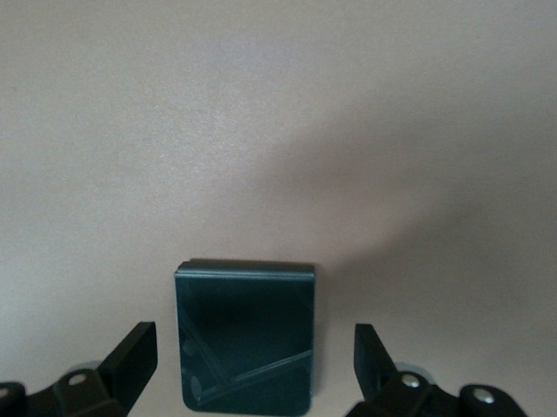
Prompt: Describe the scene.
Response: A glossy, dark teal, squarish object with rounded corners rests on a plain, pale surface. Two black gripper jaws reach in from the bottom corners, one on each side of it. A soft shadow falls across the surface on the right.

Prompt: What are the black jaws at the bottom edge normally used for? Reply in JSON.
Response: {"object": "gripper jaws", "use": "grasping and holding objects"}

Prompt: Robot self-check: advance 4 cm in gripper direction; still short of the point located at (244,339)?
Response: no

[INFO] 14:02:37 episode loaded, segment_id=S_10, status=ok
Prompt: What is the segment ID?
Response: S_10

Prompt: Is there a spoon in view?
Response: No, there's no spoon.

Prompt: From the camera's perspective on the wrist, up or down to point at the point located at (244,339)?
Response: down

